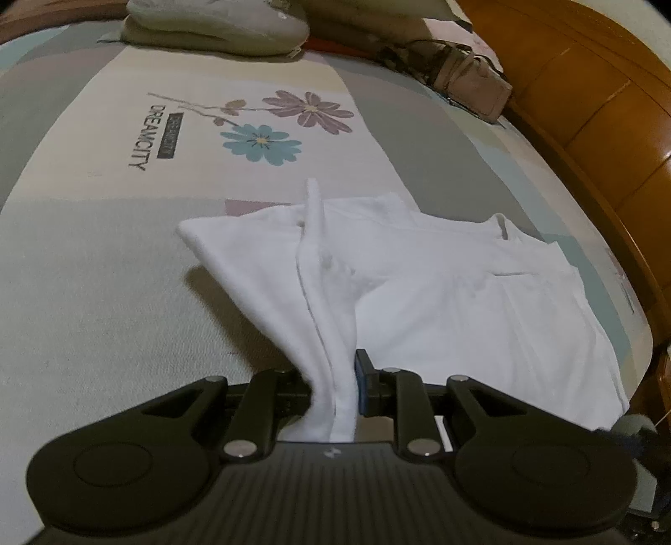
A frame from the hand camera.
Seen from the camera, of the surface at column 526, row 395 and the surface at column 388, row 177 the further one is the surface at column 388, row 177.
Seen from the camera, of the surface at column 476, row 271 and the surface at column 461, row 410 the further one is the surface at column 476, row 271.
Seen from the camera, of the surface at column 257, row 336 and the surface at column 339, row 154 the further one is the surface at column 339, row 154.
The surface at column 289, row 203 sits 22.1cm from the camera.
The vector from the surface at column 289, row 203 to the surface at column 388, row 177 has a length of 11.9cm.
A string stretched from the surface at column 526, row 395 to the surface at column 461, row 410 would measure 15.3cm.
